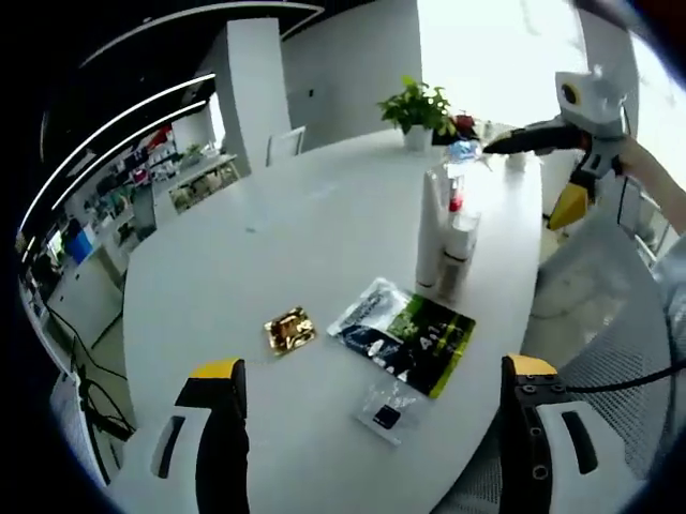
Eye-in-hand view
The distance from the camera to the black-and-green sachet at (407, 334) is 10.5 in.
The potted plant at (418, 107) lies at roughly 32.6 in from the camera.
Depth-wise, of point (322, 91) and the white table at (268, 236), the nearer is the white table at (268, 236).
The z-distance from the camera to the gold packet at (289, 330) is 11.3 in.
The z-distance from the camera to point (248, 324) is 11.7 in.
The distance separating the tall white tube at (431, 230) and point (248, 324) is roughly 11.1 in.
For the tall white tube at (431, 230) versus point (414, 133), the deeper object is point (414, 133).
